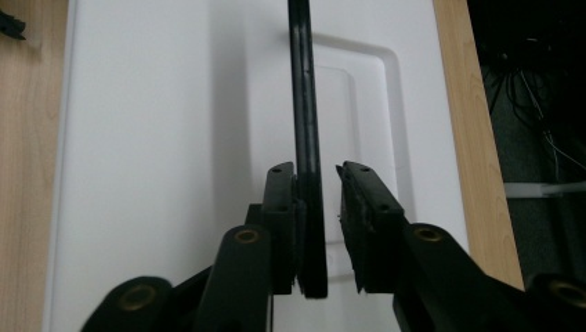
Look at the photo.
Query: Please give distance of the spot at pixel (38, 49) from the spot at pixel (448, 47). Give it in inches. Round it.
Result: 17
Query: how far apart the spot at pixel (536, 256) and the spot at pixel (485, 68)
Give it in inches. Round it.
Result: 35
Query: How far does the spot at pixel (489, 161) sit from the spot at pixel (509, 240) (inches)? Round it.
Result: 4
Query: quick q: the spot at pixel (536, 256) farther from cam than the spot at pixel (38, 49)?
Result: Yes.
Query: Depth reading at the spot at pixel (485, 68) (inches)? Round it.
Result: 56
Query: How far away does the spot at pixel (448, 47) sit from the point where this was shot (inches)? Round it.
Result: 15
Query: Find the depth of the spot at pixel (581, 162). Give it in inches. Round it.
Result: 61
